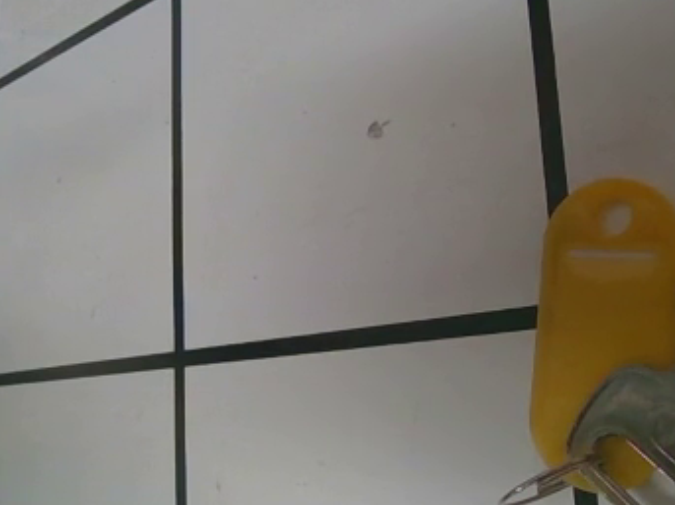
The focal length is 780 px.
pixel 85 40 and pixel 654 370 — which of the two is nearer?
pixel 654 370

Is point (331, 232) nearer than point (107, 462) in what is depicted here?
Yes

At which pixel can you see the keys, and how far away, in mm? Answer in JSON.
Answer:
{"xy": [674, 431], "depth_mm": 111}

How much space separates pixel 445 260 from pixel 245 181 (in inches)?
2.32

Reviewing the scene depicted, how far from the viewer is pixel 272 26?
182mm

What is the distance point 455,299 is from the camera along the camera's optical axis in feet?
0.460

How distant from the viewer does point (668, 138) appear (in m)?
0.119

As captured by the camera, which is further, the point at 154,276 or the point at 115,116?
the point at 115,116

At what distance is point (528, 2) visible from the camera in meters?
0.138

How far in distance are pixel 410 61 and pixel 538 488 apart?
84 mm

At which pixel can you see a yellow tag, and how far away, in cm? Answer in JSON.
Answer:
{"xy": [609, 309], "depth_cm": 11.9}

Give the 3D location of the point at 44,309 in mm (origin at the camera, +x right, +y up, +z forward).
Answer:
(-87, -17, 232)

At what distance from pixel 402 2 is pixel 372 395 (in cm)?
7.9

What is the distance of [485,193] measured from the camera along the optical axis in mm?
139

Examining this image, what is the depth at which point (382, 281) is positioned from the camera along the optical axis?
0.497ft

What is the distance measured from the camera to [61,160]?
0.235 metres

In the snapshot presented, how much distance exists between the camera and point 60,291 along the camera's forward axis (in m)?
0.227

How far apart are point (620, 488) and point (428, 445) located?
0.037 metres

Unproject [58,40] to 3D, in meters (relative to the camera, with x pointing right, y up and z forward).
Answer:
(-0.087, 0.066, 0.245)
